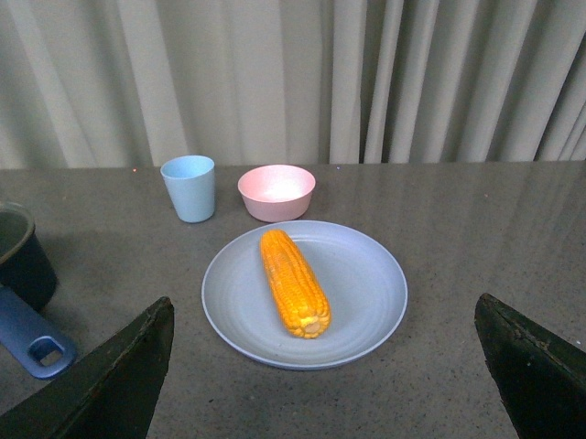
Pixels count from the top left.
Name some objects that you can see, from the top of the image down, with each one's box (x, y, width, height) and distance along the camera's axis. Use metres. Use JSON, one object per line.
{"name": "light blue cup", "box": [160, 155, 55, 68], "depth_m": 0.503}
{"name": "pink bowl", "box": [238, 165, 78, 57], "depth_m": 0.610}
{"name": "blue pan", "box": [0, 203, 77, 177], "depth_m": 0.391}
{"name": "light gray plate", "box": [201, 220, 206, 149], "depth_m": 0.428}
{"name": "yellow corn cob", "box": [260, 230, 71, 108], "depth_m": 0.347}

